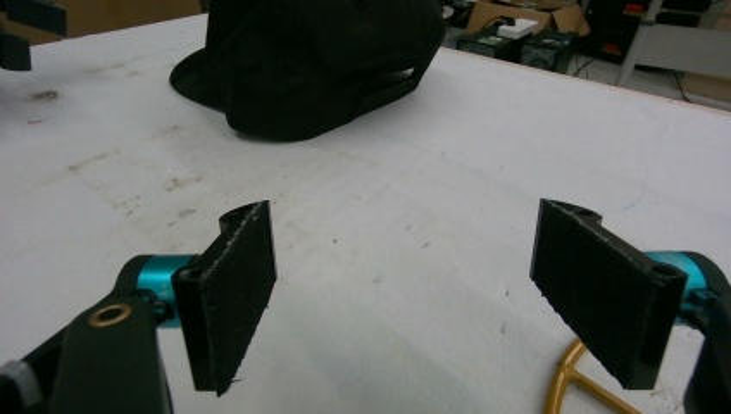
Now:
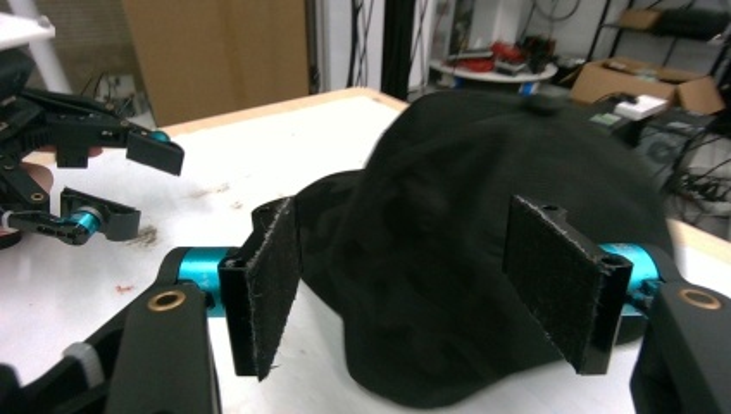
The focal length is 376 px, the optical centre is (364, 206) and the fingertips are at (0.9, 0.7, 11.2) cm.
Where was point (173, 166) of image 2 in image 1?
[58, 26]
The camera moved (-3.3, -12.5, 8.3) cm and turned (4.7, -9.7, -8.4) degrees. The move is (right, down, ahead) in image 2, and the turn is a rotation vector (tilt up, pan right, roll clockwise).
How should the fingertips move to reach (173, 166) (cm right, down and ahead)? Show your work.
Same point in image 1: (58, 26)
Lens distortion: small
With the camera's turn undone = (58, 26) rotated by (-4.7, 9.7, 8.4) degrees = (182, 46)
Shift in y = 46 − 166 = -120 px
Pixels from centre = 46 − 206 = -160 px
Depth = (focal length × move down − pixels from centre × move ahead) ÷ shift = (376 × (-12.5) − (-160) × 8.3) ÷ (-120) = (-4700 − (-1328)) ÷ (-120) = -3372 ÷ (-120) = 28.1 cm
Right of the camera = (x − centre x) × depth ÷ focal length = (173 − 364) × 28.1 ÷ 376 = -14.3 cm
Down from the camera = (y − centre y) × depth ÷ focal length = (166 − 206) × 28.1 ÷ 376 = -3.0 cm
Offset = (right, down, depth) − fingertips = (-14.3, -3.0, 28.1) − (0.9, 0.7, 11.2) = (-15.2, -3.7, 16.9) cm
If I closed now, would that point be between the fingertips? no
